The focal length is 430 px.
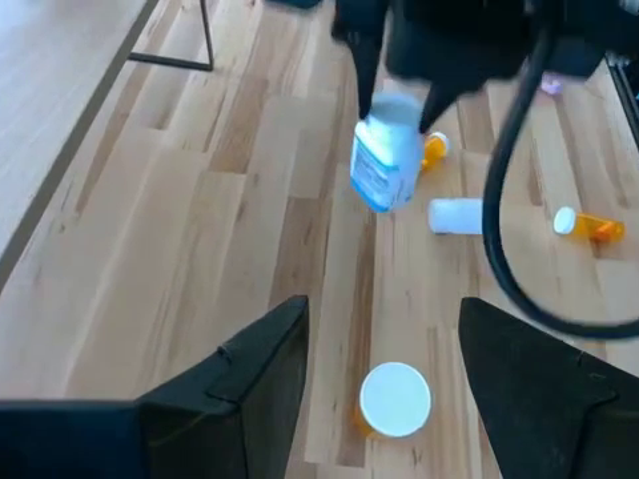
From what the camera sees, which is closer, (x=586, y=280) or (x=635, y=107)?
(x=586, y=280)

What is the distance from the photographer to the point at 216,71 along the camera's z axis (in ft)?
1.677

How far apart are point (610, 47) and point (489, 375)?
0.519 ft

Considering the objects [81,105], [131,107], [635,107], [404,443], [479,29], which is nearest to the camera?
[479,29]

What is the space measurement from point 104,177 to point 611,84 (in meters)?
0.631

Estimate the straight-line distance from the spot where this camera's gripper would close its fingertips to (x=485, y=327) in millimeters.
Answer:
27

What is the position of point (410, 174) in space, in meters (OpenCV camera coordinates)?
(0.072, -0.050, 0.333)

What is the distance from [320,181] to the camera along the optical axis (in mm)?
437

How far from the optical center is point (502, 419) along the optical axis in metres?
0.080

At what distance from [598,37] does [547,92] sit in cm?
42.4

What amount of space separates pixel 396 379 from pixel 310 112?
32.1 centimetres

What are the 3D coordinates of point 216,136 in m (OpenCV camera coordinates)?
(-0.107, -0.108, 0.460)

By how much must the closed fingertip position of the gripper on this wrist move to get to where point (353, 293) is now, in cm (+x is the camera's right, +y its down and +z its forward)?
(1.2, 2.7, 26.8)

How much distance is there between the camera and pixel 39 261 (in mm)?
378

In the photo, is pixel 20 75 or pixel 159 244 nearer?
pixel 20 75

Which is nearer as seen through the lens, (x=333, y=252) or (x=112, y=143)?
(x=333, y=252)

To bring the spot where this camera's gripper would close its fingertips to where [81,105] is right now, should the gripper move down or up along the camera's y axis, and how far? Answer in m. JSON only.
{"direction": "up", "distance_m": 0.100}

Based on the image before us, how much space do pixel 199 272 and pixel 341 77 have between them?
0.294m

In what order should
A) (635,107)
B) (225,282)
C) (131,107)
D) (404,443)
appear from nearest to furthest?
1. (404,443)
2. (225,282)
3. (131,107)
4. (635,107)

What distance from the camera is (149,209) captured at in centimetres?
40.9

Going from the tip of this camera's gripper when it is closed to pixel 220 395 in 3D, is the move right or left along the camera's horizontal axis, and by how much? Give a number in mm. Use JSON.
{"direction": "left", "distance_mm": 32}

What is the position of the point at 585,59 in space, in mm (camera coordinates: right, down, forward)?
(111, -76, 171)

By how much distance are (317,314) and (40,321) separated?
0.709 feet

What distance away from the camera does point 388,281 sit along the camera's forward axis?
384mm

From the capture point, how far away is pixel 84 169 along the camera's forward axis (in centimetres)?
42.8

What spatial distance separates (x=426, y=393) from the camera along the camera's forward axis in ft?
0.885

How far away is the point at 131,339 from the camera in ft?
1.138
